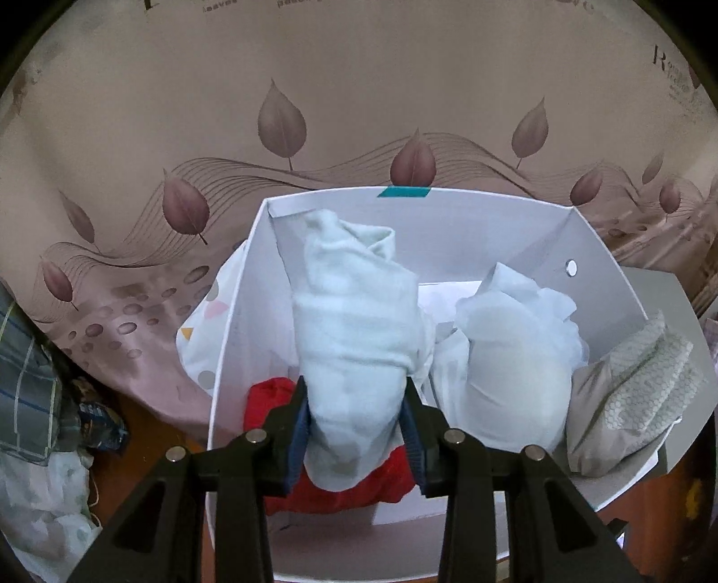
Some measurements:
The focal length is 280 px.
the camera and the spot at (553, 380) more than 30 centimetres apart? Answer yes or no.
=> no
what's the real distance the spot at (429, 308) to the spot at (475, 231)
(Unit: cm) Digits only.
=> 8.7
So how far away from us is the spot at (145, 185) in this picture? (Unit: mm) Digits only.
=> 230
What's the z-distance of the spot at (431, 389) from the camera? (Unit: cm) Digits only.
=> 20.5
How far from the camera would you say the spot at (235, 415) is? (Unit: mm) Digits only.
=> 118
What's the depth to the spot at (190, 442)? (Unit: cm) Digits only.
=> 60.7
